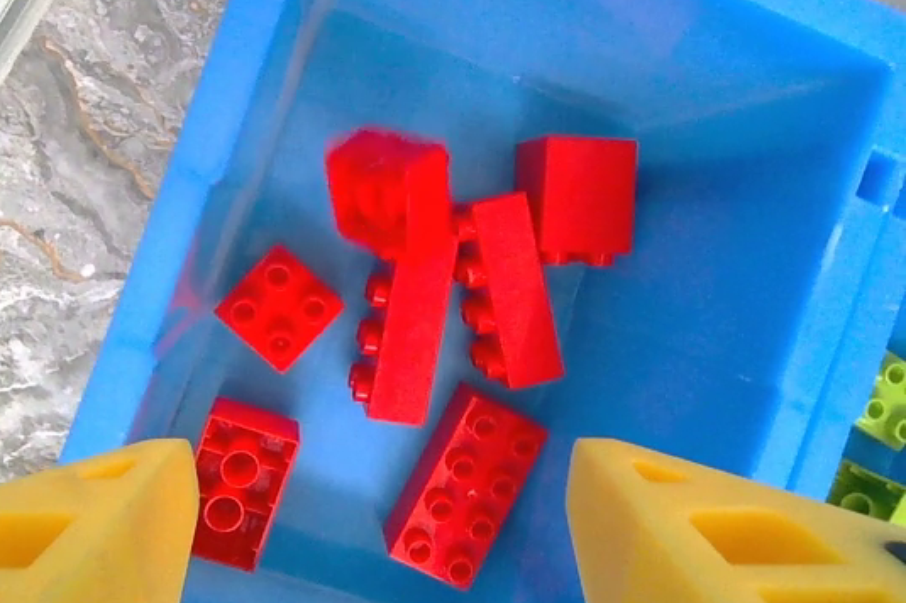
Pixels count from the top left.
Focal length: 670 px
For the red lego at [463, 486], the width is 35 mm.
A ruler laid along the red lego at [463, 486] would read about 63 mm.
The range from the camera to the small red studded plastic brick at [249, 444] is 220 mm.
